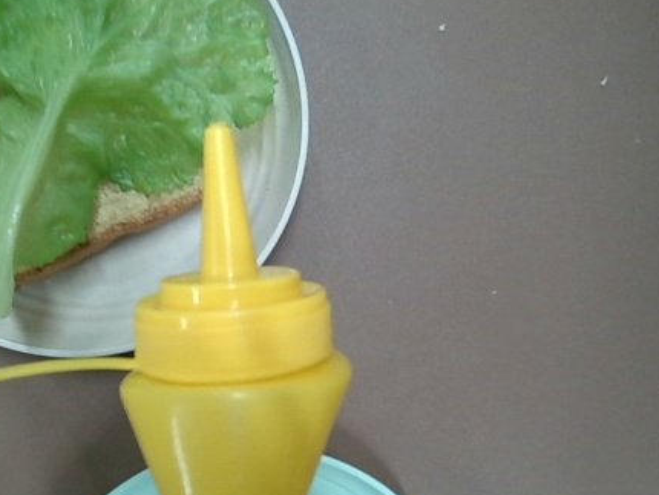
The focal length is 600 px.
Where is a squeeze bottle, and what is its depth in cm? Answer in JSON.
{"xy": [235, 390], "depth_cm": 10.3}
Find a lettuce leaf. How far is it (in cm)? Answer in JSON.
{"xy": [112, 54], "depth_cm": 22.6}
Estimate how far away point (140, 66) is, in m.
0.226
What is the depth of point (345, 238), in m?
0.284
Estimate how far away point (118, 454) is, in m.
0.281
